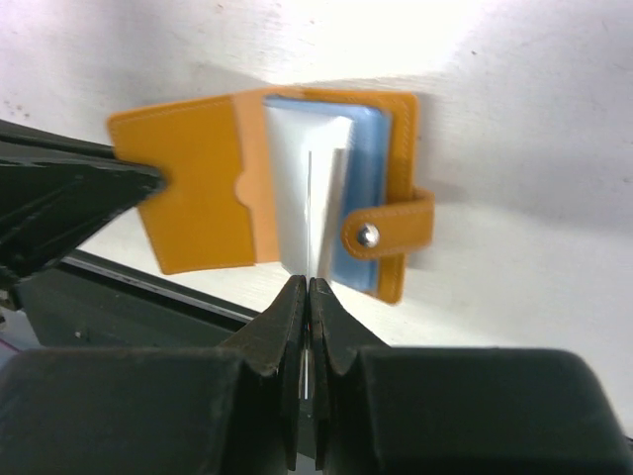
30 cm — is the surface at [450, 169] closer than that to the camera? yes
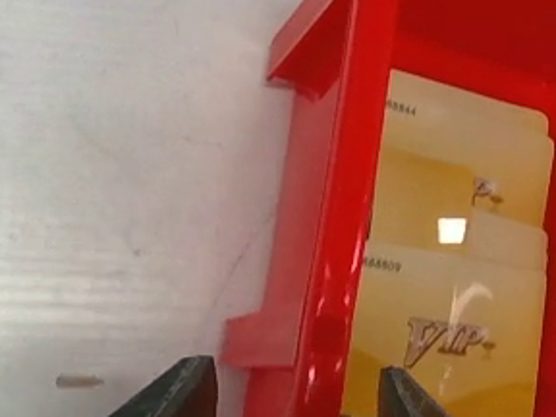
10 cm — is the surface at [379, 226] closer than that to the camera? no
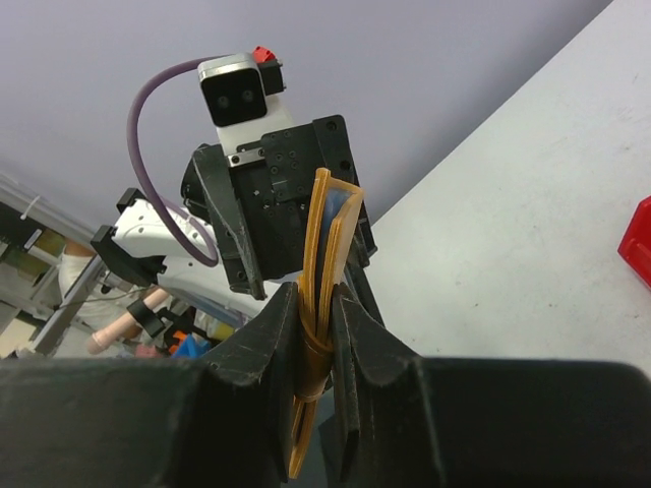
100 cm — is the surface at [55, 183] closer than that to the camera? yes
